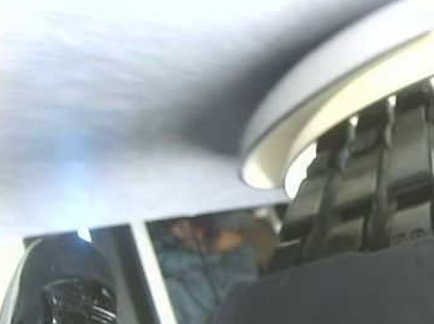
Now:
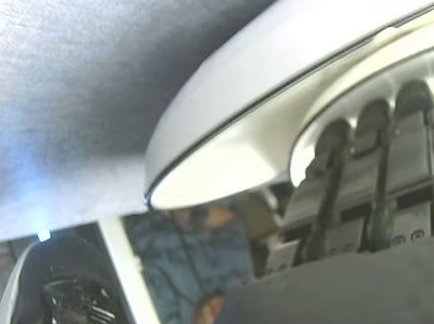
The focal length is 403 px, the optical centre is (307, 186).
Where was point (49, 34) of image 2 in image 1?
[216, 58]
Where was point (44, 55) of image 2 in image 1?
[206, 72]
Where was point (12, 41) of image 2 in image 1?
[194, 60]
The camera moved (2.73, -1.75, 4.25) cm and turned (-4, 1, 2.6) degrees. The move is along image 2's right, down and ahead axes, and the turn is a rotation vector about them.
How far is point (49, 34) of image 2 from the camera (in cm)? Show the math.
In image 1: (216, 58)
Lens distortion: small
Without the rotation = (216, 58) rotated by (4, -1, -2.6) degrees = (200, 30)
Disparity in x = 200 - 49 = 151 px
Pixels from centre = 200 - 307 = -107 px
Depth = (focal length * move right - pixels from centre * move ahead) / disparity = (403 * 2.73 - (-107) * 4.25) / 151 = (1100.19 - (-454.75)) / 151 = 1554.94 / 151 = 10.3 cm
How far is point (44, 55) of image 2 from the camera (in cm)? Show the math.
In image 1: (206, 72)
Lens distortion: small
Without the rotation = (206, 72) rotated by (4, -1, -2.6) degrees = (190, 45)
Disparity in x = 190 - 44 = 146 px
Pixels from centre = 190 - 307 = -117 px
Depth = (focal length * move right - pixels from centre * move ahead) / disparity = (403 * 2.73 - (-117) * 4.25) / 146 = (1100.19 - (-497.25)) / 146 = 1597.44 / 146 = 10.9 cm
